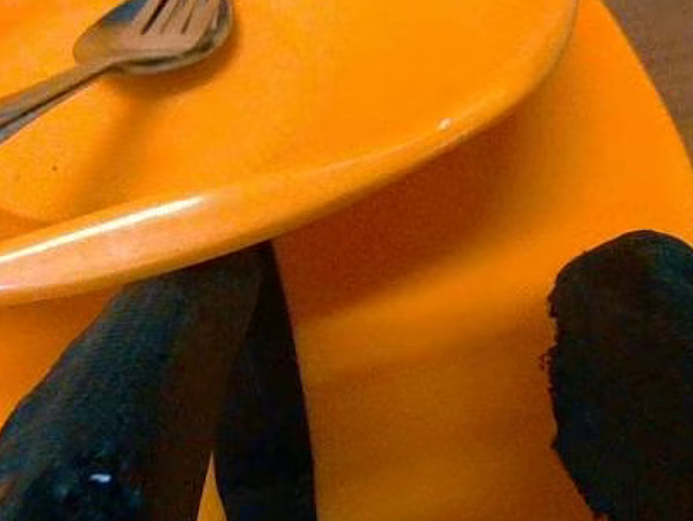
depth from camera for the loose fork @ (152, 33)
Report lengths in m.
0.180 m
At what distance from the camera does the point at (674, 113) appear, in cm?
19.0 cm
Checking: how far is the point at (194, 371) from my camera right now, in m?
0.075 m
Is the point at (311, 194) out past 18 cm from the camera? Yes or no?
no
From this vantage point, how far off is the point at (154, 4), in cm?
18.6 cm
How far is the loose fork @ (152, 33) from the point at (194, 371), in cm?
13.1 cm
